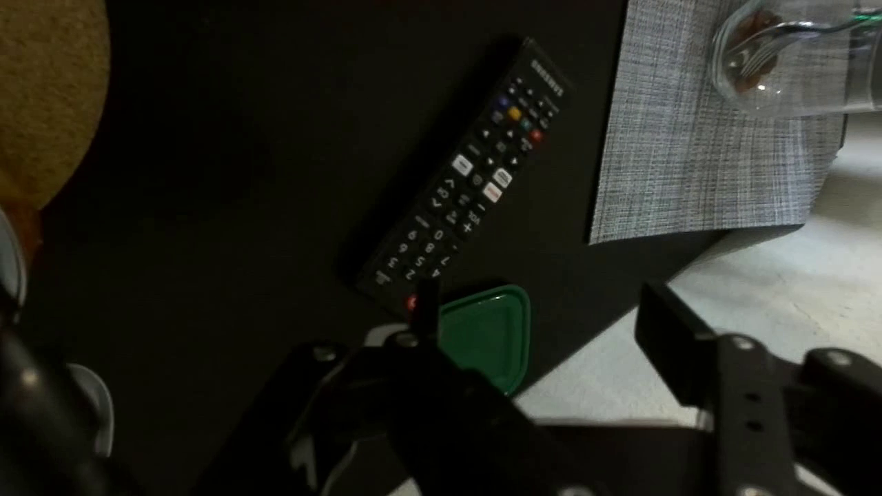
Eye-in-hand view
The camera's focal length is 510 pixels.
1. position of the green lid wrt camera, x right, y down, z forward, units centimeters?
(2.7, 4.5, 32.9)
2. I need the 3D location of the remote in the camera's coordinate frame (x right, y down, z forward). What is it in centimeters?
(0.0, -1.6, 28.3)
